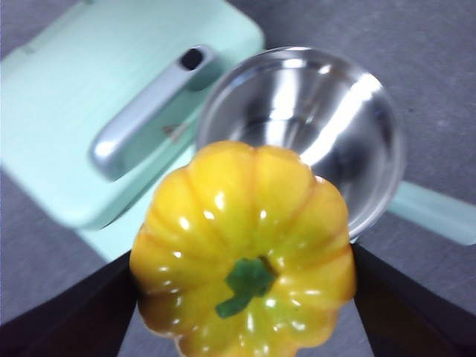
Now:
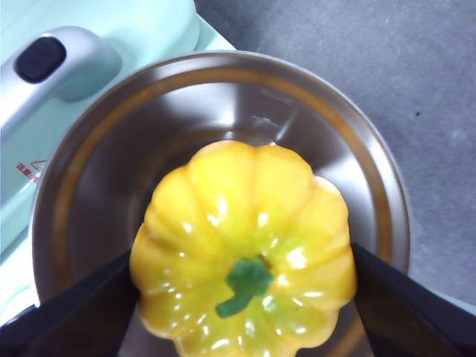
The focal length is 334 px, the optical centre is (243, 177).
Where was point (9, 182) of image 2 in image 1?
[159, 136]
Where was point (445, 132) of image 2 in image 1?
[432, 122]
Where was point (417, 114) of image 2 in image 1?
[411, 110]
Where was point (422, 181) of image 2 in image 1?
[419, 157]
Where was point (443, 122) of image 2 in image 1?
[430, 115]
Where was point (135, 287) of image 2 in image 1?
on the gripper
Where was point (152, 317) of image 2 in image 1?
moved
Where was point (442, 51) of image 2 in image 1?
[424, 68]
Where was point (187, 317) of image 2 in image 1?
moved
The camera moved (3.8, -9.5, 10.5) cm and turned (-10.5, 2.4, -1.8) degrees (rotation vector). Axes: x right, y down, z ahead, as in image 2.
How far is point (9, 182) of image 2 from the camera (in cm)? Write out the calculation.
In image 1: (159, 136)
Lens distortion: small
Corrected for the turn = (159, 136) rotated by (10.5, -2.4, 1.8) degrees = (142, 68)
Shift in x = 142 - 9 = 133 px
Pixels from centre = 142 - 243 = -101 px
Depth = (focal length * move right - pixels from centre * move ahead) / shift = (334 * 3.8 - (-101) * 10.5) / 133 = (1269.2 - (-1060.5)) / 133 = 2329.7 / 133 = 17.5 cm
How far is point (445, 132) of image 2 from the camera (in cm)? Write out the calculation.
In image 1: (432, 122)
Lens distortion: small
Corrected for the turn = (432, 122) rotated by (10.5, -2.4, 1.8) degrees = (425, 65)
Shift in y = 65 - 132 = -67 px
Pixels from centre = 65 - 177 = -112 px
Depth = (focal length * move down - pixels from centre * move ahead) / shift = (334 * (-9.5) - (-112) * 10.5) / (-67) = (-3173 - (-1176)) / (-67) = -1997 / (-67) = 29.8 cm
